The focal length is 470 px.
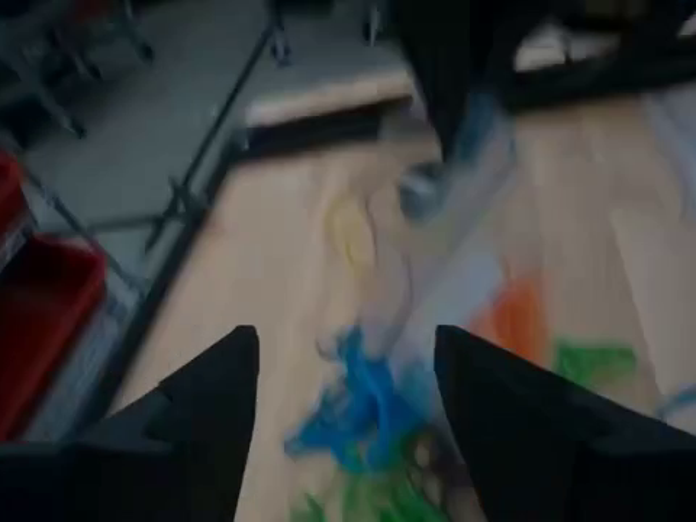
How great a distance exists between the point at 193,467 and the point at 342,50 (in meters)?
2.914

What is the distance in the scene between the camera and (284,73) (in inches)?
108.09

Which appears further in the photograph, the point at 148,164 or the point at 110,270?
the point at 148,164

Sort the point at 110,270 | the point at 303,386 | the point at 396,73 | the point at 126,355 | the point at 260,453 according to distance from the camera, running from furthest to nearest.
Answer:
the point at 110,270
the point at 396,73
the point at 126,355
the point at 303,386
the point at 260,453

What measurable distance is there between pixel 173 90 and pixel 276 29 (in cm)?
81.8

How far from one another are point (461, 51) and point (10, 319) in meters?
1.408

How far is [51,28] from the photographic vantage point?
319.3 centimetres

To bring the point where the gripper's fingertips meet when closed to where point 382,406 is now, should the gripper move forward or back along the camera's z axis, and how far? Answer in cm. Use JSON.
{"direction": "forward", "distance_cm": 24.7}

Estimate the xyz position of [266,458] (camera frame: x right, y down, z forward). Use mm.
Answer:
(-68, 162, 378)

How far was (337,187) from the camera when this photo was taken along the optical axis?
1.964 feet

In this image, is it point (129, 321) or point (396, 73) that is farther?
point (396, 73)

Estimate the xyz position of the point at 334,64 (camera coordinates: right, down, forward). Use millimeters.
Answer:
(-82, -1086, 2599)

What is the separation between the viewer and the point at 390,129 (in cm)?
63.1

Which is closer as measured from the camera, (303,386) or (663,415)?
(663,415)

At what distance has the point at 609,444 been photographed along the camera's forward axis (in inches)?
2.36

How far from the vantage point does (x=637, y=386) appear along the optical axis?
0.339 meters

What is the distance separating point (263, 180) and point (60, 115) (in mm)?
3139

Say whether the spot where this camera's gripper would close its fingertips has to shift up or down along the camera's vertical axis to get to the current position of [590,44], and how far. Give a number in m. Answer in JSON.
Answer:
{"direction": "up", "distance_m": 0.135}

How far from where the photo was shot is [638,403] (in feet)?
1.084

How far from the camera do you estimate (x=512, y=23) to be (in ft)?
0.653

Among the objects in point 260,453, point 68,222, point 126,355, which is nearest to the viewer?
point 260,453

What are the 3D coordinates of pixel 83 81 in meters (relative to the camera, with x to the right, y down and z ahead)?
(-2.308, -1.562, 3.899)

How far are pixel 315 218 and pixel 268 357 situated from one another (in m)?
0.193

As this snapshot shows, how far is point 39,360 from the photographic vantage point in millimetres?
1098

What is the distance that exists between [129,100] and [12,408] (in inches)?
111.29

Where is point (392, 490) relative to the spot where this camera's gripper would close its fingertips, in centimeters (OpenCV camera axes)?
(2.9, 14.1, 22.0)

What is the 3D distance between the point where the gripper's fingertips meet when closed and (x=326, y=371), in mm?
320
